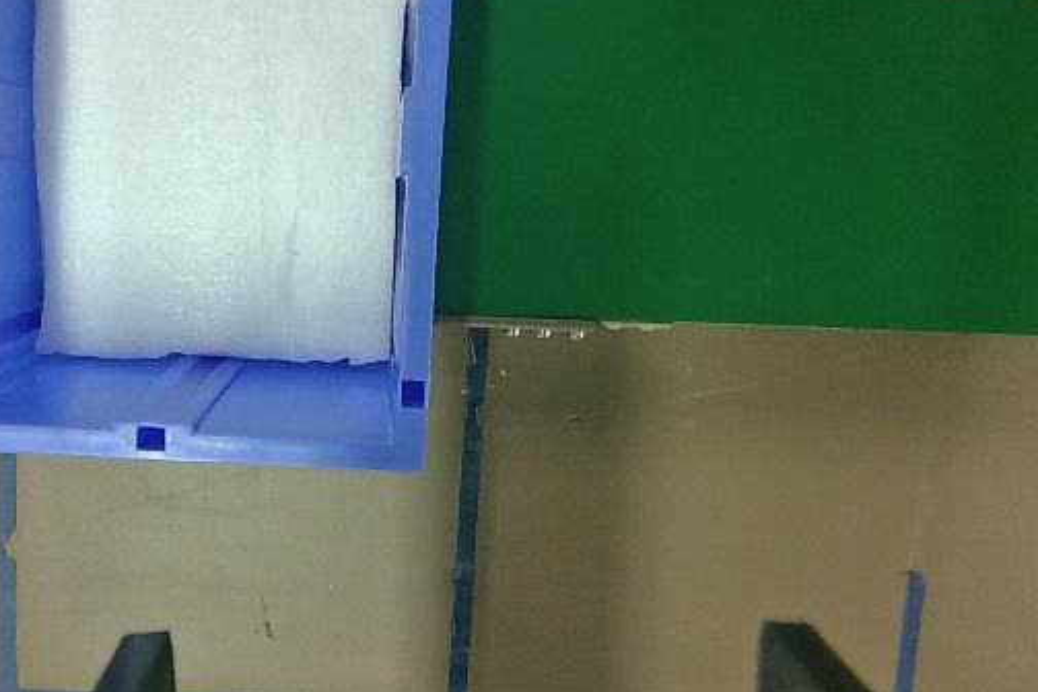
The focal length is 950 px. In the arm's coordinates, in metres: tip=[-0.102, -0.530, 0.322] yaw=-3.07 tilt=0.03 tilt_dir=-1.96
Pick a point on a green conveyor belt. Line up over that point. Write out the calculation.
Green conveyor belt: at (688, 145)
Going straight down, the gripper lands at: (415, 420)
Gap right in the picture ≈ 0.120 m
Gap up in the picture ≈ 0.104 m
Picture right, in the arm's axes = (cos(yaw), sin(yaw)) = (cos(-3.07), sin(-3.07)) = (-0.997, -0.072)
Picture up, in the arm's axes = (-sin(yaw), cos(yaw)) = (0.072, -0.997)
Move = gap right · picture right + gap up · picture up = 0.120 · (-0.997, -0.072) + 0.104 · (0.072, -0.997) = (-0.112, -0.112) m
Target = tip + move = (-0.102, -0.530) + (-0.112, -0.112) = (-0.214, -0.642) m
Length of the move = √((-0.112)² + (-0.112)²) = 0.158 m
Lined up before moving (within 0.02 m)? 0.158 ≥ 0.02, so no
